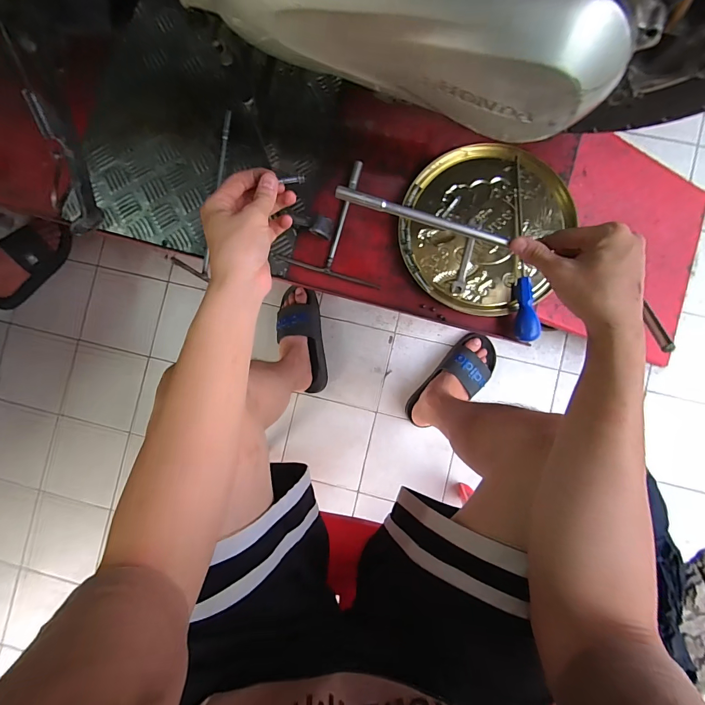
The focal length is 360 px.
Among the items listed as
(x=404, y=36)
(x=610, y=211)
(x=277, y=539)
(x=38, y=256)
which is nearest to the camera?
(x=404, y=36)

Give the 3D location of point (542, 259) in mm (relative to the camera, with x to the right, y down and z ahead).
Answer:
(176, -87, 335)

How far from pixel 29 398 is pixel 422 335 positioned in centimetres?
104.0

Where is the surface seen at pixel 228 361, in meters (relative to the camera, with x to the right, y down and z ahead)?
(-0.108, 0.007, 0.312)

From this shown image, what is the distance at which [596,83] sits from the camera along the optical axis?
282 mm

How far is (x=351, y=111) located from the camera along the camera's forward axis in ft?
1.93

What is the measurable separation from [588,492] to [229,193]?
414 millimetres

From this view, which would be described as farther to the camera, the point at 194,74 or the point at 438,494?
the point at 438,494

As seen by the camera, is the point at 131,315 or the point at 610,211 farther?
the point at 131,315

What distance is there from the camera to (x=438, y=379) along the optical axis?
0.80 m

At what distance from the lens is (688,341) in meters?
0.97

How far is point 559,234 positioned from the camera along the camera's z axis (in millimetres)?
344

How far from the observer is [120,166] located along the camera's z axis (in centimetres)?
61.1

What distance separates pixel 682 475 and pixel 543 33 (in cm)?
103.3

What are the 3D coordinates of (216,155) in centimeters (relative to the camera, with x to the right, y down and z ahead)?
(-22.7, -33.0, 60.2)

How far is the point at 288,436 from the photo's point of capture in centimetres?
89.6

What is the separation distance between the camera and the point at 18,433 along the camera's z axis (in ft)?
3.14

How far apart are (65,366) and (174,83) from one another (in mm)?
748

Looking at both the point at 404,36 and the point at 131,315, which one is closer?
the point at 404,36

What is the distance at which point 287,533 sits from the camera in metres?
0.42

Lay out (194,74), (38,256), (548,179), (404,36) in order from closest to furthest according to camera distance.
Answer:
(404,36)
(548,179)
(194,74)
(38,256)

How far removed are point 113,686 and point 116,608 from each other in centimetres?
4.3

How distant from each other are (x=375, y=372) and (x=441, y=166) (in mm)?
475
